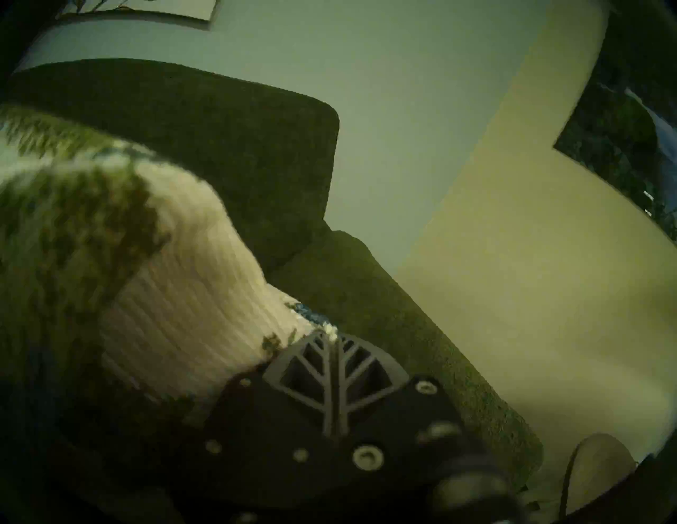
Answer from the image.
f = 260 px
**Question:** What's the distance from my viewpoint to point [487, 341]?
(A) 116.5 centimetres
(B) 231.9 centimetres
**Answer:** A

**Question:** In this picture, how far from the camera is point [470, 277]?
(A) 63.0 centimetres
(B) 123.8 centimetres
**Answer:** B

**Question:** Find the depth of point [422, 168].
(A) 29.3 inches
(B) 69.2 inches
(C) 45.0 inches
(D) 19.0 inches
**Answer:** C

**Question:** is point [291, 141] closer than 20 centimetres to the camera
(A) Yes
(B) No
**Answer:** B

